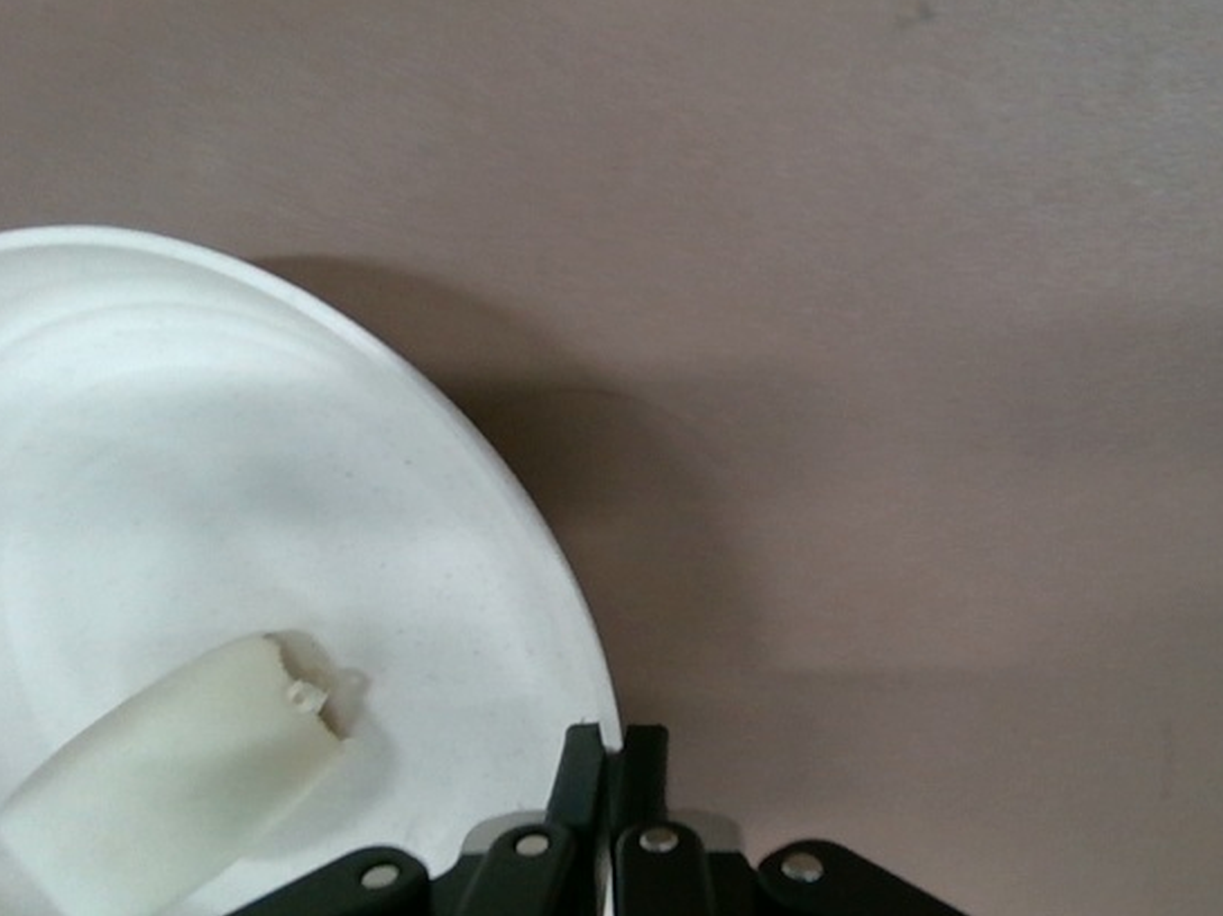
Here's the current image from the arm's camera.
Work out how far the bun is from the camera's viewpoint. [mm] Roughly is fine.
163 millimetres
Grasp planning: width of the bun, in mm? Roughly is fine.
38 millimetres
